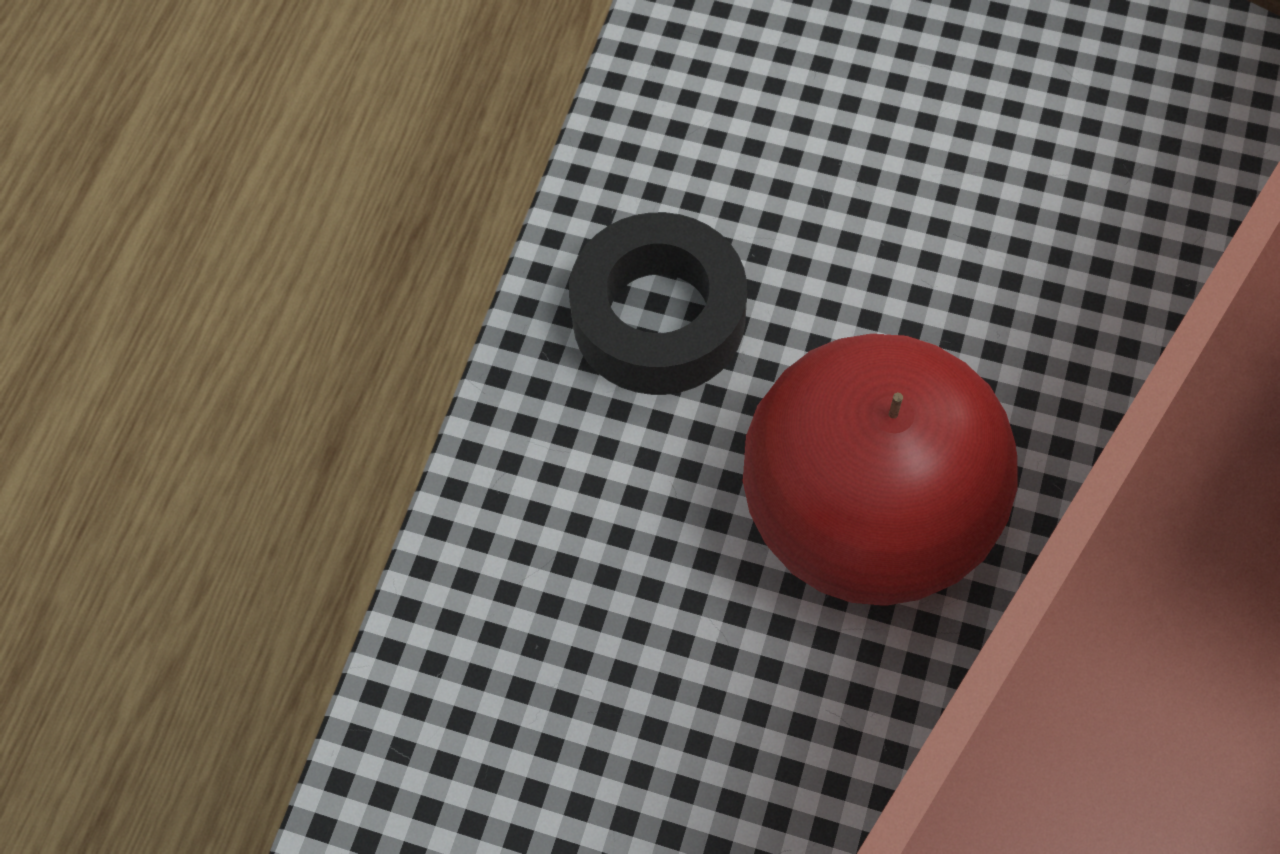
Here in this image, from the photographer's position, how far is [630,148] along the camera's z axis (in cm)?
53.5

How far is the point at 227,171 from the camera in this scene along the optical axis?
4.150 feet

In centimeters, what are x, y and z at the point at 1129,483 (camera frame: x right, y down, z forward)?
(14.7, 1.7, 47.5)

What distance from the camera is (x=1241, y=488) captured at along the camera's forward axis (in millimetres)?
473

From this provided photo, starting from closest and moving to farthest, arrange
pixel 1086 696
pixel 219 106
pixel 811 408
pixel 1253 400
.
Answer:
pixel 811 408 → pixel 1086 696 → pixel 1253 400 → pixel 219 106

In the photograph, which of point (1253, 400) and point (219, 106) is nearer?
point (1253, 400)

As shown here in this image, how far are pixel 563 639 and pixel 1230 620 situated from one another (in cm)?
19.3

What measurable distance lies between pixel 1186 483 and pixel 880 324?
0.105 meters

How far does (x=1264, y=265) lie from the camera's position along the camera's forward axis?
50.6 centimetres

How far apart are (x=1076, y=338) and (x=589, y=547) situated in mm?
168

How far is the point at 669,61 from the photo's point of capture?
21.66 inches

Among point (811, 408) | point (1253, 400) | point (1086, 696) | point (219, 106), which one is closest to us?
point (811, 408)

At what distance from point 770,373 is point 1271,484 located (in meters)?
0.154

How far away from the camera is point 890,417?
0.412 meters

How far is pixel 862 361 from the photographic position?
423 mm

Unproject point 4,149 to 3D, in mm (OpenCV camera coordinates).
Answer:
(-514, -225, 1280)

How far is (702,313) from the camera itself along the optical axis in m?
0.485

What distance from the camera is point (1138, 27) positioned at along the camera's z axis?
1.808 ft

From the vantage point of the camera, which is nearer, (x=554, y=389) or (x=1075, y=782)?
(x=1075, y=782)

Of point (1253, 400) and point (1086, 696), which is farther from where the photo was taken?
point (1253, 400)

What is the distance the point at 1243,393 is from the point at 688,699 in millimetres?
196

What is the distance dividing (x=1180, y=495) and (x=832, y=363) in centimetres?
12.5

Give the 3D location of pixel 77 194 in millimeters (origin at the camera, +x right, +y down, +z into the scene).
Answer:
(-448, -185, 1259)
